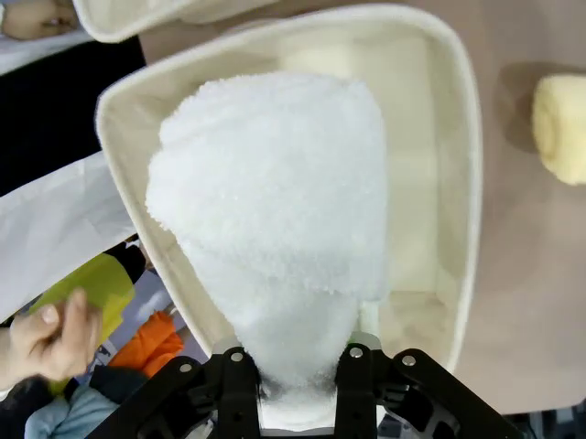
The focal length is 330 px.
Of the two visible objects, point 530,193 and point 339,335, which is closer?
point 339,335

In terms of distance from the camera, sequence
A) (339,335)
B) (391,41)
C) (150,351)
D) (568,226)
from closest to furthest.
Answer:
(339,335)
(391,41)
(568,226)
(150,351)

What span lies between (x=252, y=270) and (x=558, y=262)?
34.4 cm

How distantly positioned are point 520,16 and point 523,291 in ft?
0.914

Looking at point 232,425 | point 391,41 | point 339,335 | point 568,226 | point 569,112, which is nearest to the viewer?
point 232,425

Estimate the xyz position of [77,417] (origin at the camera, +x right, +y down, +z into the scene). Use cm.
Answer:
(-82.3, 73.9, 92.4)

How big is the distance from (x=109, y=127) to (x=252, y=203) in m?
0.158

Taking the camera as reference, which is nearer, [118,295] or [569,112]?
[569,112]

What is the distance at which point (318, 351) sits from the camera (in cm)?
9.8

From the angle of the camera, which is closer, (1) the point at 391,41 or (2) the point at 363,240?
(2) the point at 363,240

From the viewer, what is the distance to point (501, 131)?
233mm

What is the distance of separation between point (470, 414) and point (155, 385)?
9.1 cm

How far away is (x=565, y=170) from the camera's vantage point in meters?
0.174

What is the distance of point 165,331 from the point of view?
157.0 cm

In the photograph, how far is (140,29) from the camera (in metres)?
0.161

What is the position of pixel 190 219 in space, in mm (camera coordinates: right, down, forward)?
(-27, -2, 86)

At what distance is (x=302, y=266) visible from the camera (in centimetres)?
8.9

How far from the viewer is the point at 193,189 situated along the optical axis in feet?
0.280

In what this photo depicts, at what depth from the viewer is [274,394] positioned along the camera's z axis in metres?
0.104

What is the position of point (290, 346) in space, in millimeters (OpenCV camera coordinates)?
(-1, 37, 97)

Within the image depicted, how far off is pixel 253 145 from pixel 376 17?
0.083 metres

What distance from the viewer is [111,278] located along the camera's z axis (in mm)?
1521

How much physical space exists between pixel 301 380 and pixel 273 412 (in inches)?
0.82
